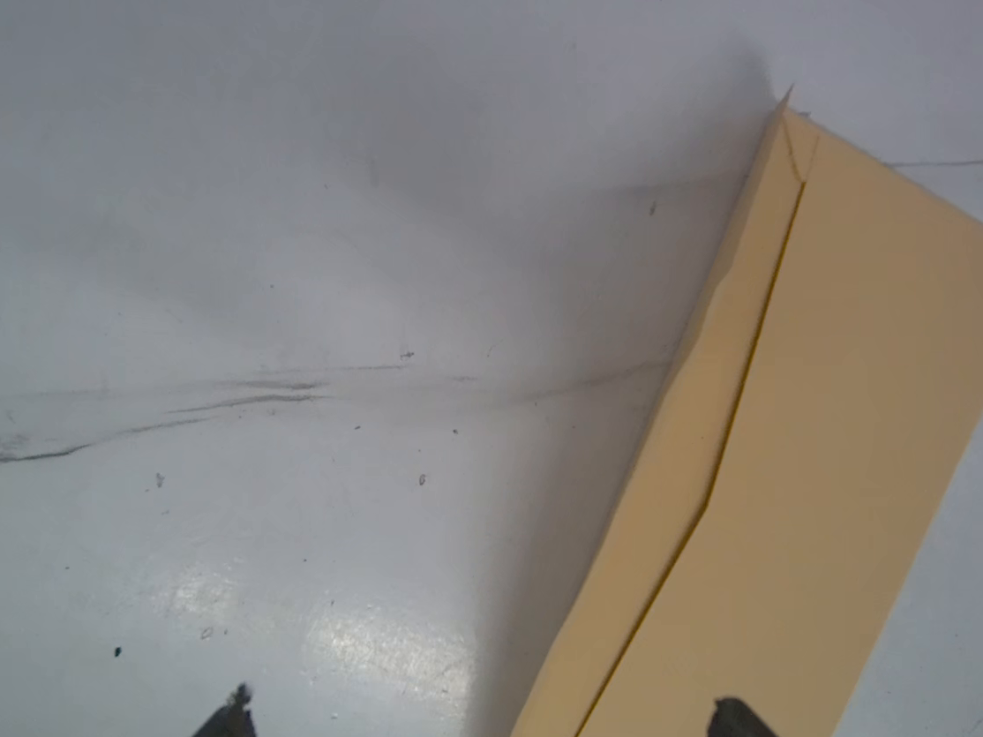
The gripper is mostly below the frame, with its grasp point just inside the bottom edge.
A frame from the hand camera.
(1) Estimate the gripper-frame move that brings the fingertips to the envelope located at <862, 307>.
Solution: 134mm right, 22mm up, 120mm forward.
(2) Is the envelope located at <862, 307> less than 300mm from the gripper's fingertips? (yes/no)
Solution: Yes.
